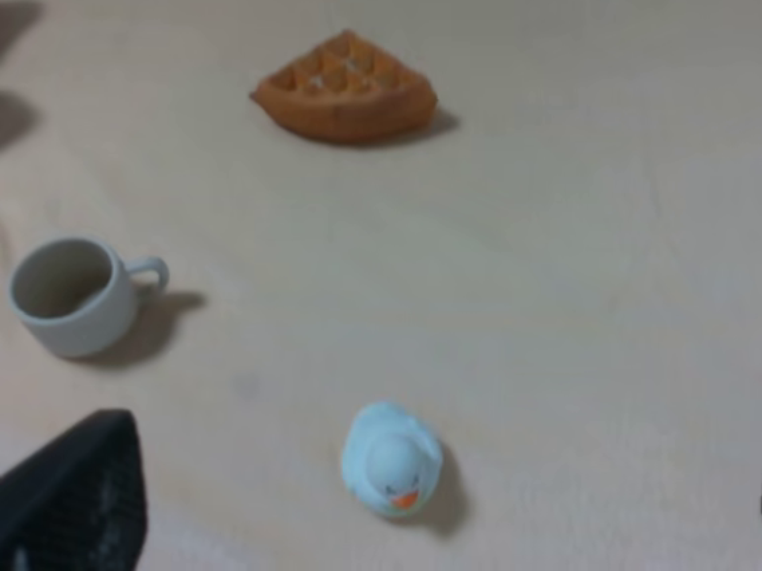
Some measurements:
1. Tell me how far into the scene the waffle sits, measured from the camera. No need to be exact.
That's 0.49 metres.
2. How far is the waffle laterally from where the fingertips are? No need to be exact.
0.04 metres to the left or so.
